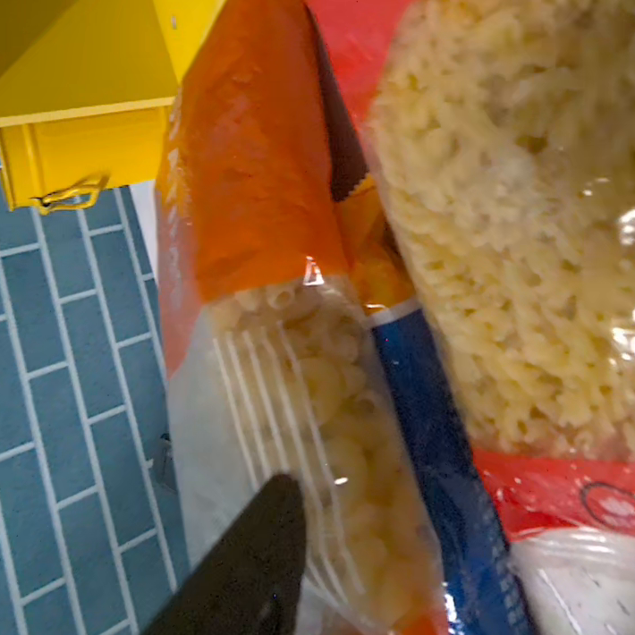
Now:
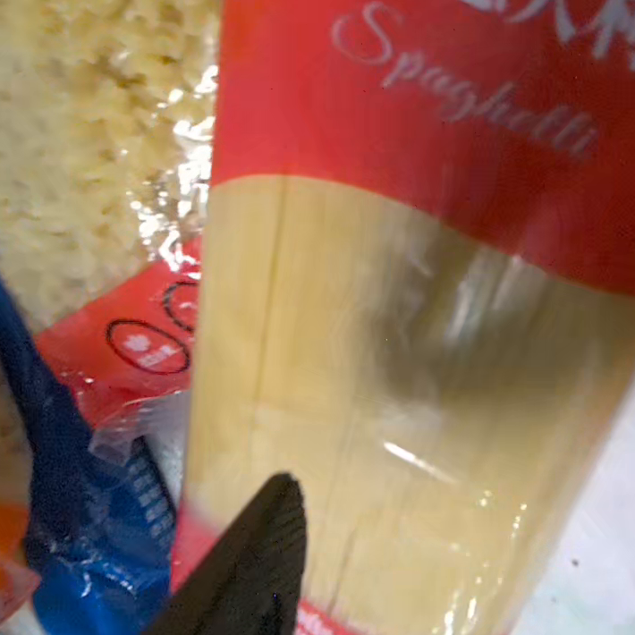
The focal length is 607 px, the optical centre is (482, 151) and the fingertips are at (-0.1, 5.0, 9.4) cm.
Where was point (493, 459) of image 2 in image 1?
out of view
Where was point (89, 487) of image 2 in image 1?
[462, 564]
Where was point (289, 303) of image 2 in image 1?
out of view
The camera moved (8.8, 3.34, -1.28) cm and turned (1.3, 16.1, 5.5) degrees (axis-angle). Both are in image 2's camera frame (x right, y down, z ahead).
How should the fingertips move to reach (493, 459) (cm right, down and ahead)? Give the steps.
Same point in image 1: out of view, so can't triangulate
Depth by eye ≈ 9.5 cm
Right of the camera ≈ 0.2 cm
Down from the camera ≈ 4.5 cm
From the fingertips = (right, down, depth) − fingertips = (0.2, 4.5, 9.5) − (-0.1, 5.0, 9.4) = (0.3, -0.5, 0.1) cm
If I closed now, would that point be between the fingertips? yes
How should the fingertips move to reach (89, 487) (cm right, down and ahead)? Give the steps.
Same point in image 1: (462, 564)
Lens distortion: small
Without the rotation = (462, 564) rotated by (-1.3, -16.1, -5.5) degrees = (327, 611)
Disparity in x = 327 − 89 = 238 px
Pixels from centre = 327 − 482 = -155 px
Depth = (focal length × move right − pixels from centre × move ahead) / disparity = (607 × 8.8 − (-155) × (-1.28)) / 238 = (5341.6 − 198.4) / 238 = 5143.2 / 238 = 21.6 cm
Right of the camera ≈ -14.0 cm
Down from the camera ≈ 11.2 cm
From the fingertips = (right, down, depth) − fingertips = (-14.0, 11.2, 21.6) − (-0.1, 5.0, 9.4) = (-13.9, 6.2, 12.2) cm
If I closed now, would that point be between the fingertips? no
